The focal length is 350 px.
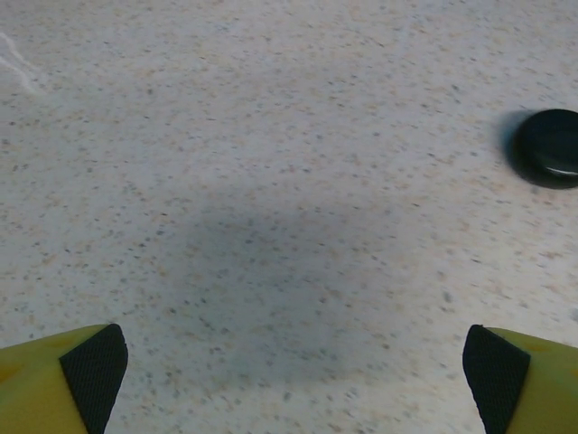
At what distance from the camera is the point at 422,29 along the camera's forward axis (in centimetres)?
25.8

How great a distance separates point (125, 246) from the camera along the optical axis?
204 millimetres

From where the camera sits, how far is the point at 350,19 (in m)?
0.267

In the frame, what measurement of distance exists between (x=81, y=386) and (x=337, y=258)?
0.449 ft

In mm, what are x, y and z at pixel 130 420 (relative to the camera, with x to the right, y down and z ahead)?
(-76, 98, 167)

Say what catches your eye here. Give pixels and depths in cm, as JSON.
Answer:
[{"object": "black case", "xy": [549, 147], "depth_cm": 19.2}]

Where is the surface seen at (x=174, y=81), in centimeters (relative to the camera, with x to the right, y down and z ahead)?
(-8.2, -9.7, 25.2)

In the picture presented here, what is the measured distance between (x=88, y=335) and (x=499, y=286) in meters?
0.186

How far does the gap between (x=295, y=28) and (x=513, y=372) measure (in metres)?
0.264

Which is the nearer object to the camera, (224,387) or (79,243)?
(224,387)

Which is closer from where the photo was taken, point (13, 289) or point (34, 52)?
point (13, 289)

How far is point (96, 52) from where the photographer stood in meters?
0.270

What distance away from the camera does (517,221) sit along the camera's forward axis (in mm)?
195

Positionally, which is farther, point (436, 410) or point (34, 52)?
point (34, 52)

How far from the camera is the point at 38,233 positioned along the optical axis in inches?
8.29

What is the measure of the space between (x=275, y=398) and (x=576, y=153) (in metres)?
0.206

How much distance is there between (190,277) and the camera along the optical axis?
0.194 m

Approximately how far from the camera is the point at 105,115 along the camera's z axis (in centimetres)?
24.4
